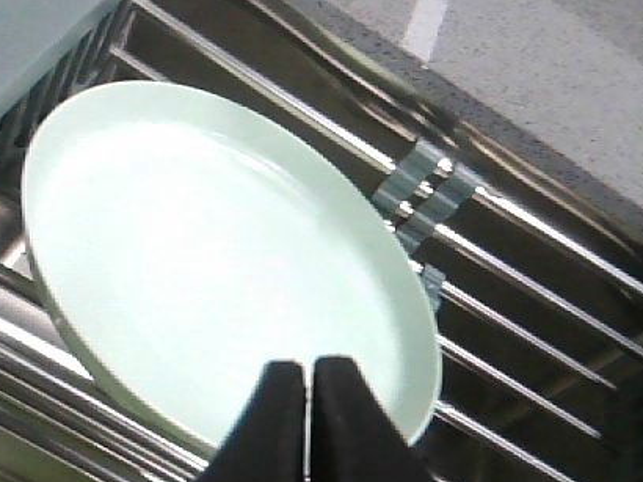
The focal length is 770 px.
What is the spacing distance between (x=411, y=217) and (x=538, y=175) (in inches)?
2.91

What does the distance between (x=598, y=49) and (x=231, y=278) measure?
0.31 metres

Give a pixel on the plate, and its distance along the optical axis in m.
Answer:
[201, 250], 0.317 m

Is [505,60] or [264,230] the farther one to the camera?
[505,60]

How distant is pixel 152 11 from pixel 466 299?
0.704 feet

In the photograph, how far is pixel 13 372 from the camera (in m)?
0.23

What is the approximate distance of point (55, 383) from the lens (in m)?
0.23

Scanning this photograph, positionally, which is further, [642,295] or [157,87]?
[642,295]

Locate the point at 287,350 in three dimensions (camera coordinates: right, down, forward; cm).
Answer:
(-1.3, 4.4, 30.8)

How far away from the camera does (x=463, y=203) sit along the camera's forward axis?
378 millimetres

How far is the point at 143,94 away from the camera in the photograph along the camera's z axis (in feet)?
1.05

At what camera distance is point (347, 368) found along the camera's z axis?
113 mm

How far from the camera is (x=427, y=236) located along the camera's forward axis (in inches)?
15.38

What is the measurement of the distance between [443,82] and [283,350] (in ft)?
0.55

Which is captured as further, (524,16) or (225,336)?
(524,16)

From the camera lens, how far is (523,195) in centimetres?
41.1

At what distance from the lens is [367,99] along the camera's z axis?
0.40 m

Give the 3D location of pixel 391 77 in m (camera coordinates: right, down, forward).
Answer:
(0.035, -0.082, 0.389)
